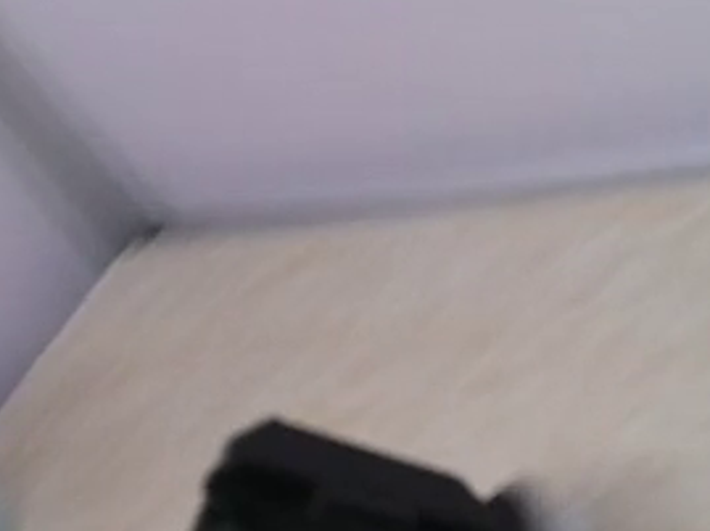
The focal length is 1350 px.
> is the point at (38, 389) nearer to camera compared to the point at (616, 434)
no
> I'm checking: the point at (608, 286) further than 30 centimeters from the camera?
yes
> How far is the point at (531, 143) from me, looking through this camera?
~69.1 centimeters
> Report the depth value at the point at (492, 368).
~60.2 centimeters
